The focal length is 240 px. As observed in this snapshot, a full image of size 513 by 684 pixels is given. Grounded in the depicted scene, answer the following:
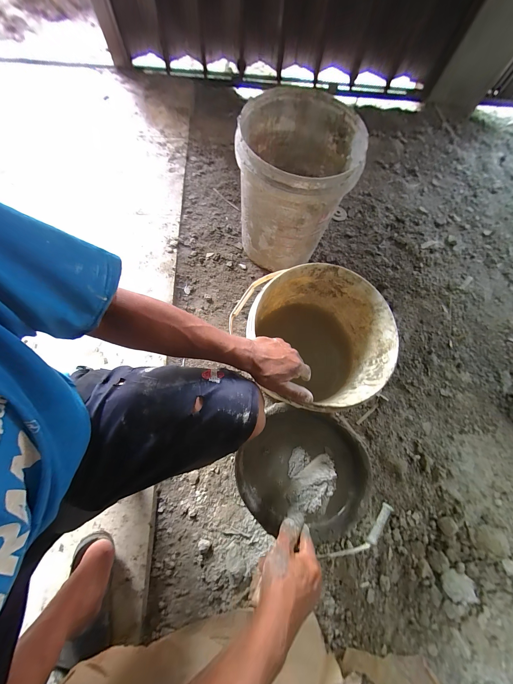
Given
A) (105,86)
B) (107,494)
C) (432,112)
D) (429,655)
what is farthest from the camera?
(432,112)

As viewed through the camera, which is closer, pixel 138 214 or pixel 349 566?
pixel 349 566

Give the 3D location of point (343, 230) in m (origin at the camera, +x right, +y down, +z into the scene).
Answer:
(0.345, -0.439, 0.939)

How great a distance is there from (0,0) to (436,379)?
2.54 m

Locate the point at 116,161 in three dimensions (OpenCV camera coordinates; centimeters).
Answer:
(-52.9, -68.1, 89.8)

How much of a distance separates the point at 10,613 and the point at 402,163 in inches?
67.14

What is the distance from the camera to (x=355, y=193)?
0.98 m

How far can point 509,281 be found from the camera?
0.90 metres

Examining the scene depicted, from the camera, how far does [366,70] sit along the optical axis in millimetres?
1114

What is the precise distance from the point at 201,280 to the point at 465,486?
1035 millimetres

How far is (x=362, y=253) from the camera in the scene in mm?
919

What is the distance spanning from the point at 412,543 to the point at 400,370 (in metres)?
0.47

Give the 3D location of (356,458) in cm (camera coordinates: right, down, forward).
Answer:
(21.8, 25.2, 51.6)

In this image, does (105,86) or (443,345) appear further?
(105,86)

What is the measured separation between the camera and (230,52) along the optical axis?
35.97 inches

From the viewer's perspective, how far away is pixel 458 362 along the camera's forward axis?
2.630ft

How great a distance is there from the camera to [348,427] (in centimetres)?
50.9

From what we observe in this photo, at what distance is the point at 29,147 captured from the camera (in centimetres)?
92.1

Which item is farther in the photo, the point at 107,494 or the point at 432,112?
the point at 432,112

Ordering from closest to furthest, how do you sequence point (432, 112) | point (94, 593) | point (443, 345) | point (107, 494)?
point (107, 494) → point (94, 593) → point (443, 345) → point (432, 112)

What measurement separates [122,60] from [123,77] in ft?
0.15

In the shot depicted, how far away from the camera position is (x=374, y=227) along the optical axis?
95.7cm

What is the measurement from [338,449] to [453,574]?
0.49 meters
